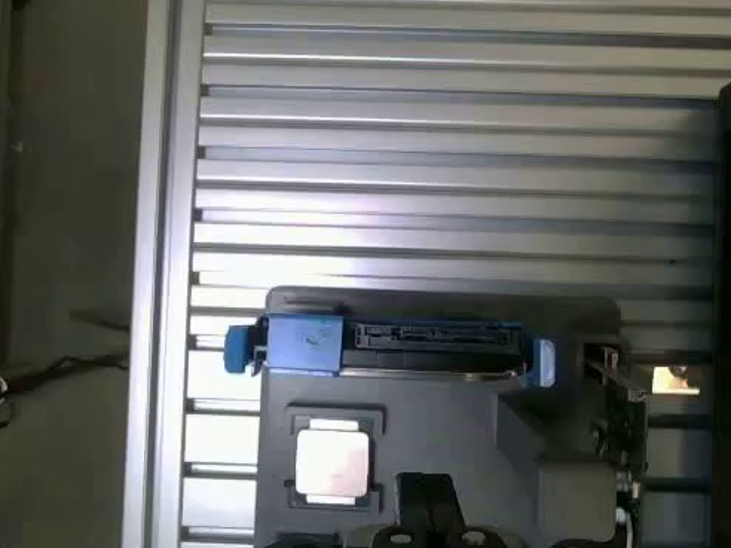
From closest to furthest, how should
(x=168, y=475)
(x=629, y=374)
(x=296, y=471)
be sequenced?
(x=629, y=374) < (x=296, y=471) < (x=168, y=475)

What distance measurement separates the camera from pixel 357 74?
0.372m

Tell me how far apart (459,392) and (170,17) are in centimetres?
30.3

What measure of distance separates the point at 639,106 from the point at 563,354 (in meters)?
0.167

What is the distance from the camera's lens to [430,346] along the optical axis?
210 mm

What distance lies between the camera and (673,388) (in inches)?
14.13

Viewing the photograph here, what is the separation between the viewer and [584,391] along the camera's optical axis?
0.352 metres

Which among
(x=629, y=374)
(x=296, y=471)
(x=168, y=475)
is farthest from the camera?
(x=168, y=475)

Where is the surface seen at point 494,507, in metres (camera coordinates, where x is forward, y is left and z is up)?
(0.354, -0.078, -0.142)

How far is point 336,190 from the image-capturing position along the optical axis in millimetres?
371

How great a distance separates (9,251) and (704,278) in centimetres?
133.1

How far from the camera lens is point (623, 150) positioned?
1.198 feet

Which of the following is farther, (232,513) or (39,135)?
(39,135)

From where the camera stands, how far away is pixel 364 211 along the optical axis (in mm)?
370

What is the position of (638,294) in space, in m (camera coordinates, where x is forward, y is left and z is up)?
(0.362, -0.171, -0.013)

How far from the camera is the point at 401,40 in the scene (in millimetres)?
372

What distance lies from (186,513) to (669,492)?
30.1 cm

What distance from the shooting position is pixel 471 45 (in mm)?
370

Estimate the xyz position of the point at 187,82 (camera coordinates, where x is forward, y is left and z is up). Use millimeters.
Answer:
(376, 114, 123)

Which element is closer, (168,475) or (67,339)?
(168,475)

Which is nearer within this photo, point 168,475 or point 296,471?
point 296,471

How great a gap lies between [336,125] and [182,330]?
0.534 ft

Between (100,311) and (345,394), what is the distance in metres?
1.045
